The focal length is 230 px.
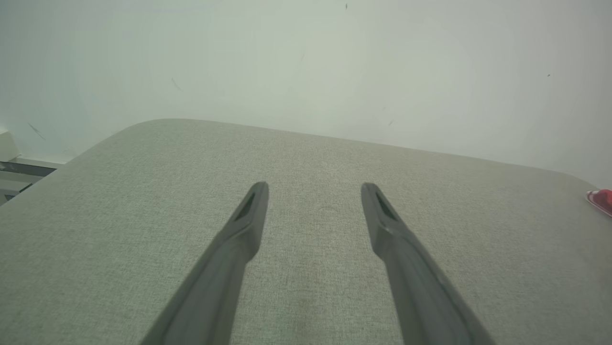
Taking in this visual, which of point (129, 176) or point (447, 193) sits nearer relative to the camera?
point (129, 176)

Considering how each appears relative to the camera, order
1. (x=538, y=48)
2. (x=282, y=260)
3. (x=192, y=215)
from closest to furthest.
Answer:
(x=282, y=260) < (x=192, y=215) < (x=538, y=48)

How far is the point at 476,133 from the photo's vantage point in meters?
0.663

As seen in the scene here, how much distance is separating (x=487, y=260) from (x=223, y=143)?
0.387 meters

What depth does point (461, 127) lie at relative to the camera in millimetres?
654

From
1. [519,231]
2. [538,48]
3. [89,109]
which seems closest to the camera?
[519,231]

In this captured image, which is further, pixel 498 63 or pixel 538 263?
pixel 498 63

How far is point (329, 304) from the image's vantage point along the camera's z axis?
18.7cm

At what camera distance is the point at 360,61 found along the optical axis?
22.34 inches

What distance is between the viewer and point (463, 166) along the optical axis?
1.404ft

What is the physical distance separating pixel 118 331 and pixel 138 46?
0.651 m

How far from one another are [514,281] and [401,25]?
55.6 centimetres

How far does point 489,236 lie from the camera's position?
26.8 centimetres

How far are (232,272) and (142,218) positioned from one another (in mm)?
217

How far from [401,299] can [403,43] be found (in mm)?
636

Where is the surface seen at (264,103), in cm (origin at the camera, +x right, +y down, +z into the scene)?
(-11.4, -21.1, 62.2)

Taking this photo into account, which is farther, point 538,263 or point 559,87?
point 559,87

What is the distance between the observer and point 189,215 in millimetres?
239

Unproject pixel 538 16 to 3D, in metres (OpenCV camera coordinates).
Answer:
(0.555, -0.395, 0.508)

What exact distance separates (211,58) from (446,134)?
673mm

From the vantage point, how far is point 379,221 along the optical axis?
0.277 feet

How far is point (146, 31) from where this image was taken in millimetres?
531

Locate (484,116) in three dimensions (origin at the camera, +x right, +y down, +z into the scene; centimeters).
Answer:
(50.4, -18.3, 63.7)
